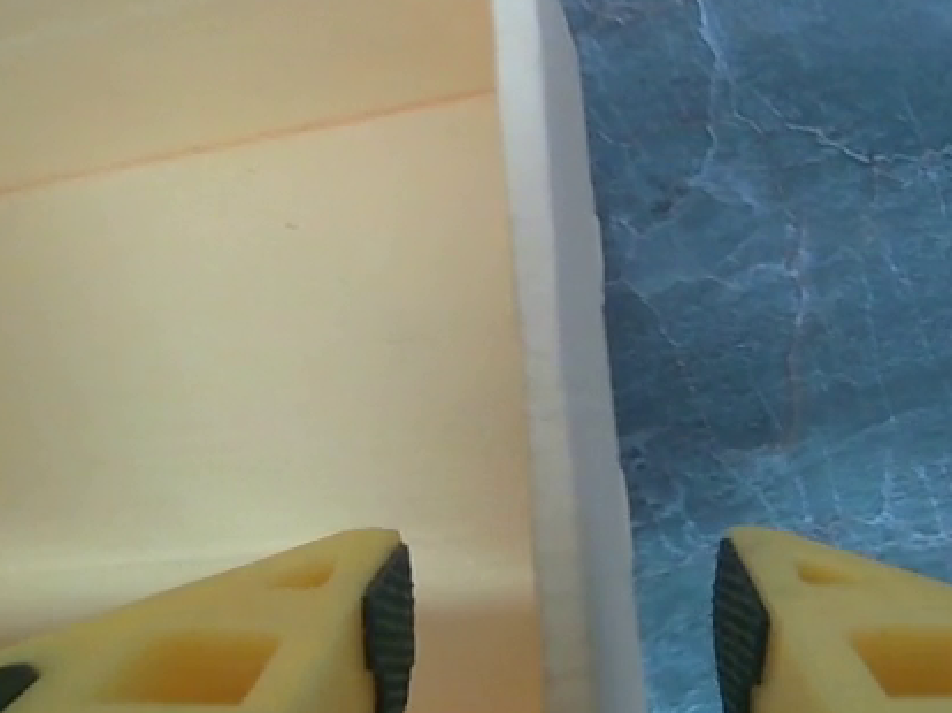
Lateral shift needed to align the end effector with the box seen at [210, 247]? Roughly is fine. Tell me briefly.
Looks like 6 centimeters to the left.
Determine if the end effector, advanced 20 centimeters along its pointing direction, would still be short of the box.
No.
